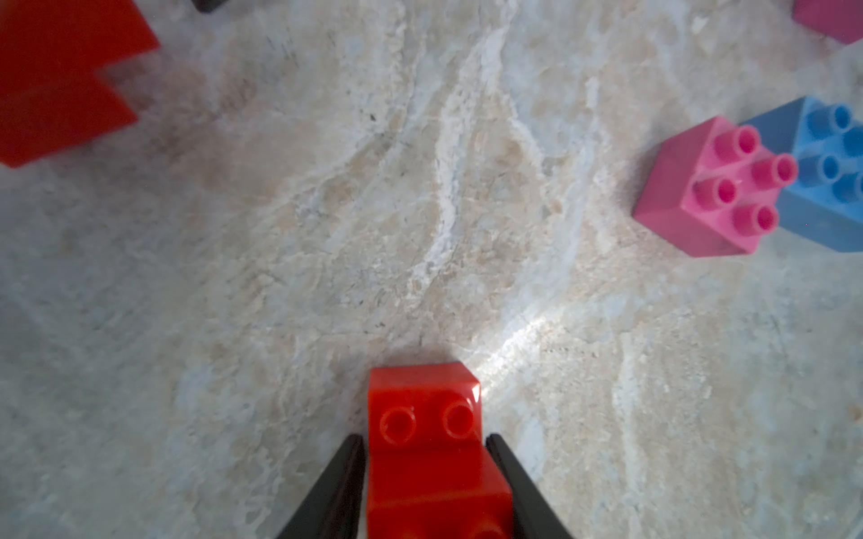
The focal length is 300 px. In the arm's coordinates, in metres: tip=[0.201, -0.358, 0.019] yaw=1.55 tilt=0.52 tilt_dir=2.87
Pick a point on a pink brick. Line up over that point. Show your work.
Pink brick: at (717, 178)
Where the gripper would land: (425, 445)
Offset right in the image ≈ 0.087 m
Offset up in the image ≈ 0.077 m
Image right, in the arm's axes = (cos(yaw), sin(yaw)) = (cos(1.55), sin(1.55)) = (0.021, 1.000)
Image up, in the arm's axes = (-sin(yaw), cos(yaw)) = (-1.000, 0.021)
Move = offset right * image right + offset up * image up = 0.087 * (0.021, 1.000) + 0.077 * (-1.000, 0.021) = (-0.075, 0.089) m
New position = tip + move = (0.201, -0.358) + (-0.075, 0.089) = (0.126, -0.269) m
Distance to move = sqrt((-0.075)^2 + 0.089^2) = 0.116 m
Lined up before moving (within 0.02 m)? 0.116 >= 0.02, so no
